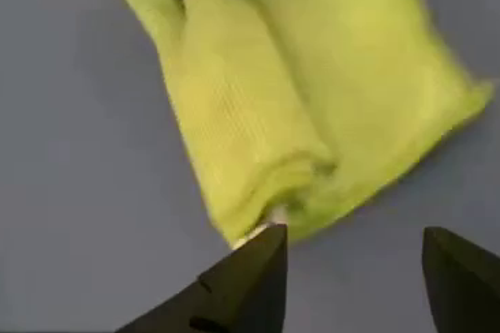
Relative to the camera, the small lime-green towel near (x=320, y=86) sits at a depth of 0.164 metres.
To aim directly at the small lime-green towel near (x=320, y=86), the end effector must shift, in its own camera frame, up.
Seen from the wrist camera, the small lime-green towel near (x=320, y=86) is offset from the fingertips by 0.007 metres left.
